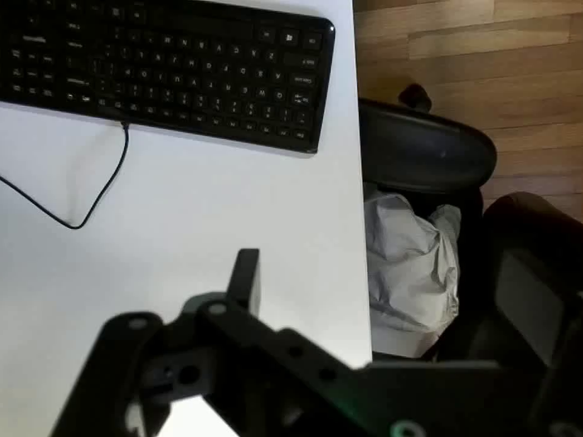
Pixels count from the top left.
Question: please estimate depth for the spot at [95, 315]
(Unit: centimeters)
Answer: 61.1 centimeters

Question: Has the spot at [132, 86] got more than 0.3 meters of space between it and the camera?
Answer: yep

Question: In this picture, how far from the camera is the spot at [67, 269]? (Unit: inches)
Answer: 23.4 inches

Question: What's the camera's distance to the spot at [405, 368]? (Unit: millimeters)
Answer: 96 millimeters

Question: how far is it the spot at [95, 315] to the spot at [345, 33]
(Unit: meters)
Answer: 0.483 meters

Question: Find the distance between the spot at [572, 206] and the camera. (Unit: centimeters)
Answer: 118.6 centimeters

